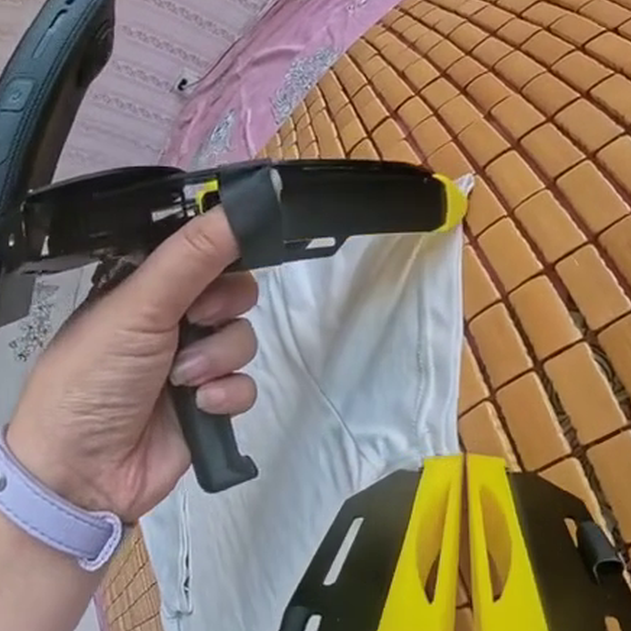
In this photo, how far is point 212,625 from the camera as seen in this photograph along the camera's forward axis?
338 mm

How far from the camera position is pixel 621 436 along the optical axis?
0.366 ft

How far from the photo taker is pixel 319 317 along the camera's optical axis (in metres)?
0.291

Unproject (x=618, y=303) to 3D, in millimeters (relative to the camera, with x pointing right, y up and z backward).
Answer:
(116, 13, -133)

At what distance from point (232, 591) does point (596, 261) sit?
0.378 m

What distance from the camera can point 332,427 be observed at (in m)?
0.253

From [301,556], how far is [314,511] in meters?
0.036

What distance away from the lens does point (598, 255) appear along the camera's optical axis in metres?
0.147

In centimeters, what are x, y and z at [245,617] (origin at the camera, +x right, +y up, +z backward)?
(-8.0, -24.6, -29.2)

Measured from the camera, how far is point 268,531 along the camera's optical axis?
0.290 m

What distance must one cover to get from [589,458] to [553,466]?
1.5 centimetres

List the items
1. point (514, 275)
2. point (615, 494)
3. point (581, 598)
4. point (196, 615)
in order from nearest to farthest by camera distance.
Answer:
point (581, 598)
point (615, 494)
point (514, 275)
point (196, 615)

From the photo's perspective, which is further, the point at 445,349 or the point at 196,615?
the point at 196,615

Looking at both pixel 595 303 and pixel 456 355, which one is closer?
pixel 595 303

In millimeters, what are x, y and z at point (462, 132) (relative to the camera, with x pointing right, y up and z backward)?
(81, 121, -244)

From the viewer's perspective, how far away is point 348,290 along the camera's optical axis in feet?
0.897

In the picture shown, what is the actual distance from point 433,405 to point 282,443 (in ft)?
0.484

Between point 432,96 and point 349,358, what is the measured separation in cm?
20.2

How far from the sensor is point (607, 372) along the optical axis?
0.414ft

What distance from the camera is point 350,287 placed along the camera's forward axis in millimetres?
271

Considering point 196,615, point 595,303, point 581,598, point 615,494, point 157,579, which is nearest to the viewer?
point 581,598

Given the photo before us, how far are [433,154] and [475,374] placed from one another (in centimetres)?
15.5

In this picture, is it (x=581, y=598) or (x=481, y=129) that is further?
(x=481, y=129)
